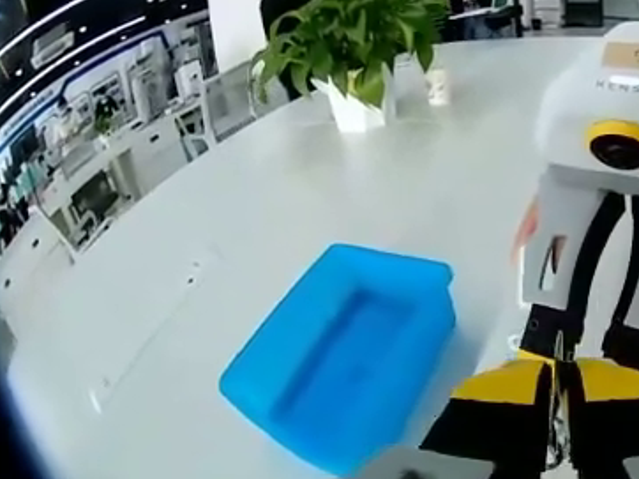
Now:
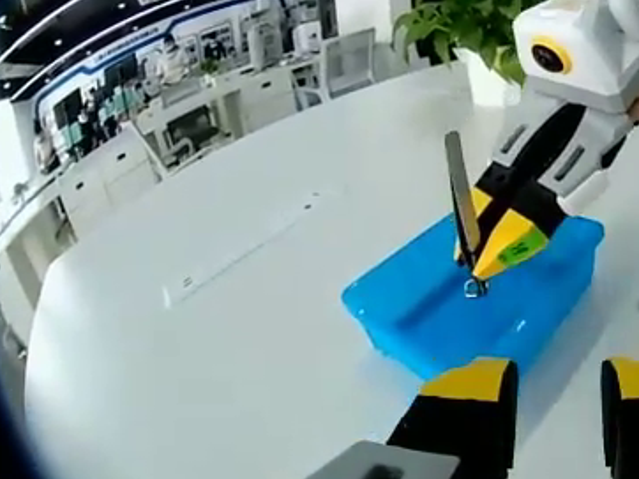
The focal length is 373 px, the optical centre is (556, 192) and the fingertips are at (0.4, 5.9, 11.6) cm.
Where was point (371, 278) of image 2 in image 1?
[245, 356]
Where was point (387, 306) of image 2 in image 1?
[263, 387]
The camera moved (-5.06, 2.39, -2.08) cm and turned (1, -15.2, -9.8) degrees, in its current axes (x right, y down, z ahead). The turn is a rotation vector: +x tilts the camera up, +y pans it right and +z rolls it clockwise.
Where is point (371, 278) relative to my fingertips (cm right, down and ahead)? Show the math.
Same point in image 1: (245, 356)
Lens distortion: too large to triangulate
Depth ≈ 23.4 cm
Right of the camera ≈ -13.0 cm
Down from the camera ≈ 6.0 cm
From the fingertips = (right, down, depth) - fingertips = (-13.0, 6.0, 23.4) - (0.4, 5.9, 11.6) = (-13.4, 0.1, 11.8) cm
Is that point where the fingertips would close? no
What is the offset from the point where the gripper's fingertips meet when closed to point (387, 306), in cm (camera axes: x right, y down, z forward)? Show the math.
Same point in image 1: (263, 387)
Lens distortion: too large to triangulate
Depth ≈ 24.8 cm
Right of the camera ≈ -12.6 cm
Down from the camera ≈ 8.5 cm
From the fingertips = (right, down, depth) - fingertips = (-12.6, 8.5, 24.8) - (0.4, 5.9, 11.6) = (-13.0, 2.6, 13.2) cm
Is that point where the fingertips would close? no
